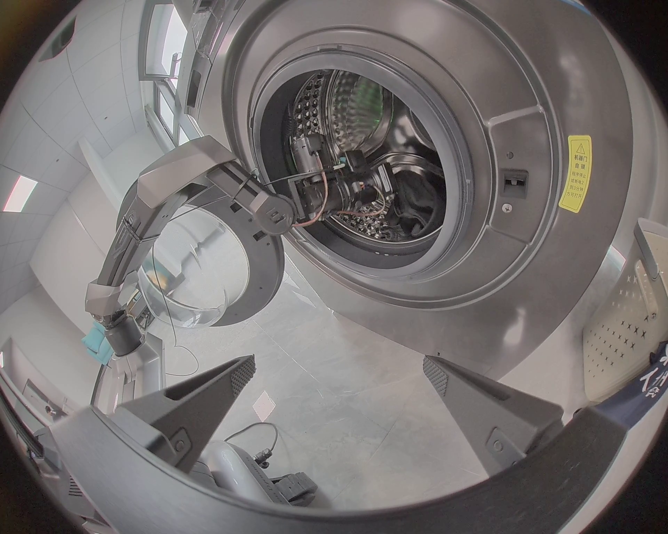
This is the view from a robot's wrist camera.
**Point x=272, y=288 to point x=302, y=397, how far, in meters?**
0.366 m

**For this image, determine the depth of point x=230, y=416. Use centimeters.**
50.5 cm

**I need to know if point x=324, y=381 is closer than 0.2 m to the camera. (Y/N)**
N

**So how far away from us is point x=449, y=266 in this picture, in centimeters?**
19.2 cm

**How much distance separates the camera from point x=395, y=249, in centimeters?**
31.7 cm

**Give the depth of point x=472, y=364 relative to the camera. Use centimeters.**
30.1 cm

